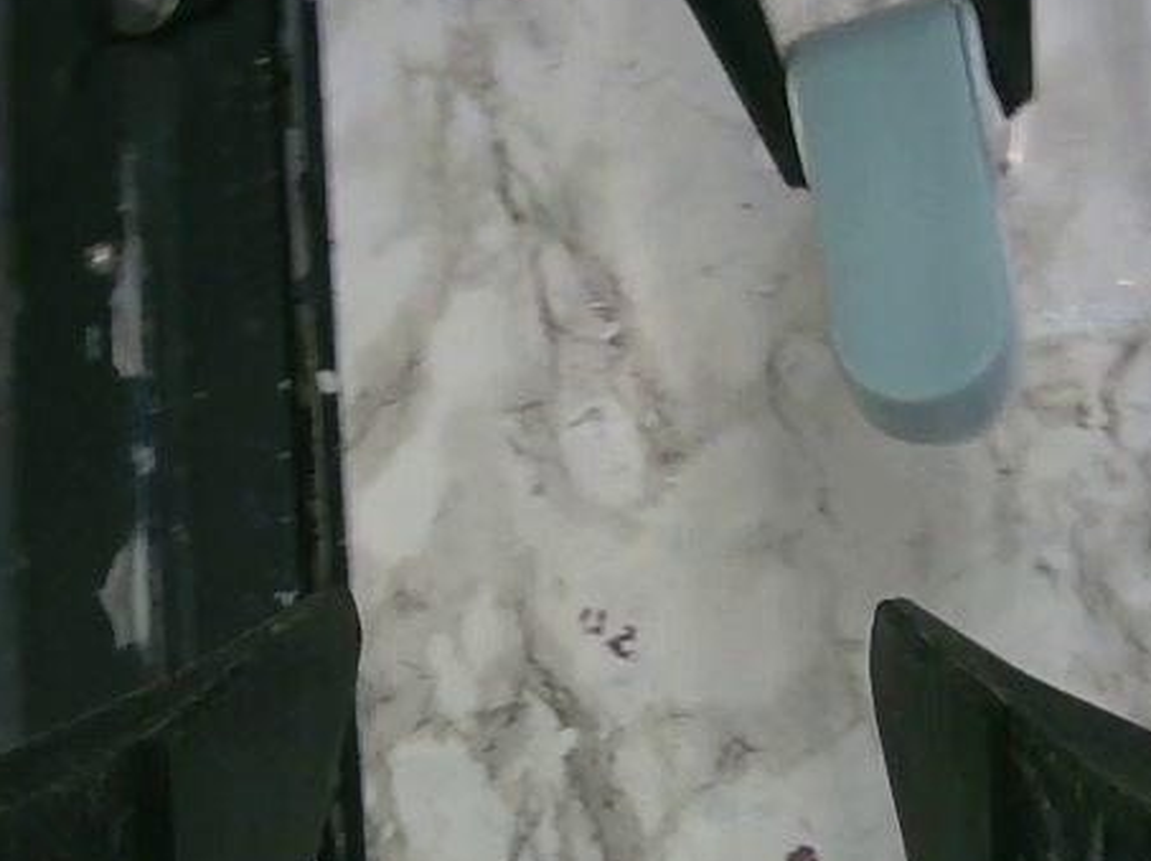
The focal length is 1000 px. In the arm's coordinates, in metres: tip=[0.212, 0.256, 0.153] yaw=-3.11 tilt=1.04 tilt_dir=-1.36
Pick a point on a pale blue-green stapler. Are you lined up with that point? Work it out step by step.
Pale blue-green stapler: at (870, 118)
Where the gripper would land if it went straight down: (778, 629)
Offset right in the image: about 0.043 m
Offset up in the image: about 0.066 m
Image right, in the arm's axes = (cos(yaw), sin(yaw)) = (cos(-3.11), sin(-3.11)) = (-1.000, -0.032)
Image up, in the arm's axes = (-sin(yaw), cos(yaw)) = (0.032, -1.000)
Move = offset right * image right + offset up * image up = 0.043 * (-1.000, -0.032) + 0.066 * (0.032, -1.000) = (-0.041, -0.067) m
Target = tip + move = (0.212, 0.256) + (-0.041, -0.067) = (0.171, 0.189) m
Length of the move = sqrt((-0.041)^2 + (-0.067)^2) = 0.079 m
Lined up (within 0.02 m)? 0.079 >= 0.02, so no
